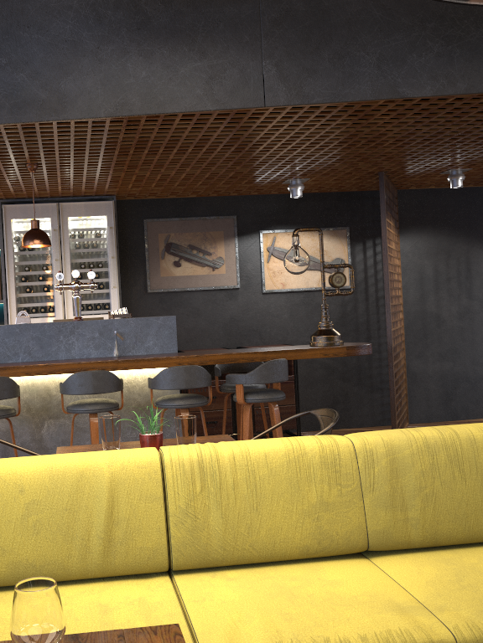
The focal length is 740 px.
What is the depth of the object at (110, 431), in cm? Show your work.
Edges: (109, 413), (111, 449)
True size ≈ 17.7 cm
Size in the image = √((111 - 109)² + (449 - 413)²) = 36 px
Distance from the camera = focal length × true size / size in the image = 740 × 17.7 / 36 = 363.8 cm
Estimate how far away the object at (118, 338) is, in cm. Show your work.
Edges: (117, 330), (117, 357)
True size ≈ 21.4 cm
Size in the image = 357 - 330 = 27 px
Distance from the camera = focal length × true size / size in the image = 740 × 21.4 / 27 = 586.5 cm
